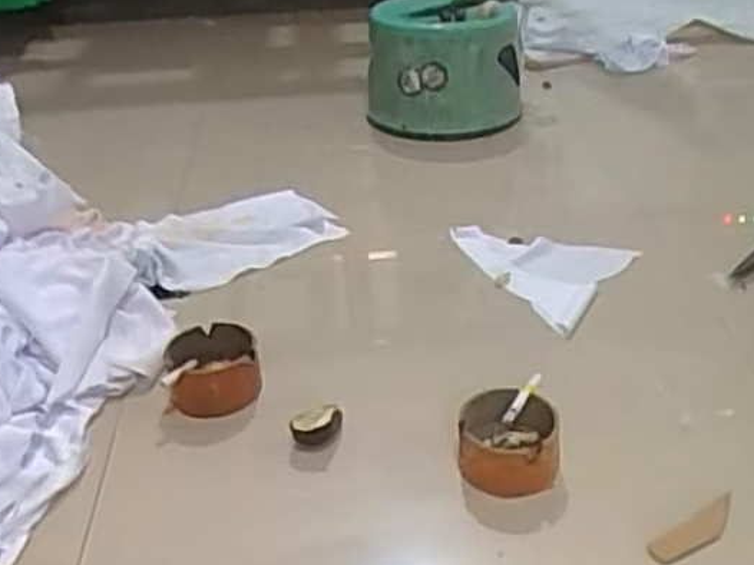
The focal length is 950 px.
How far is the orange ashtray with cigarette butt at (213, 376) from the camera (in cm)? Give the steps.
Opposite edges: (163, 370), (261, 370)
True span: about 9.0 cm
Apparent span = 261 - 163 = 98 px
Depth = focal length * true span / apparent span = 950 * 9.0 / 98 = 87.2 cm
